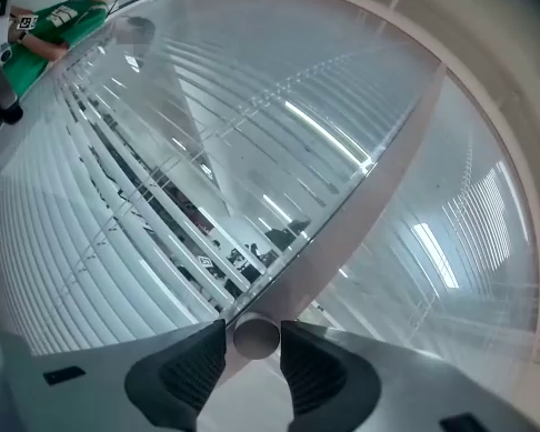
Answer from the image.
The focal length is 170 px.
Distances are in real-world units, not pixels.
Between the point at (322,86) and the point at (352,123), the distance is 6.9 centimeters.
The range from the camera to the point at (336,90) is 19.0 centimeters.
The point at (355,96) has a depth from the camera of 19.1 centimeters.
